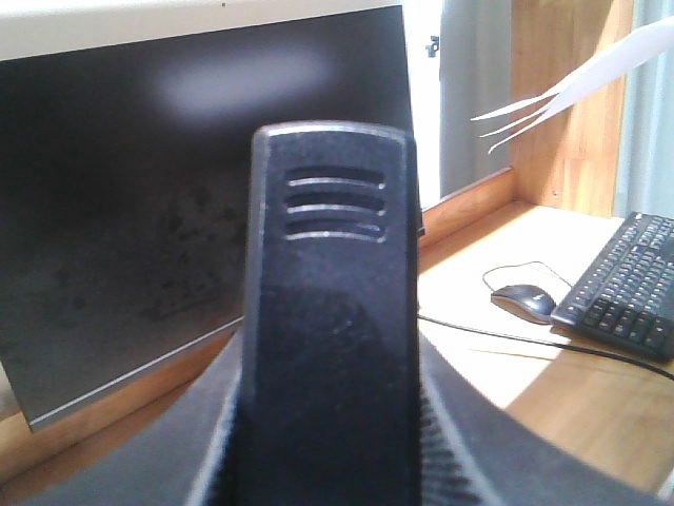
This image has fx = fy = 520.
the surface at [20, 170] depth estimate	16.9 inches
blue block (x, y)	no blue block in view
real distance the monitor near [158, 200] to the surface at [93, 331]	5.3 inches
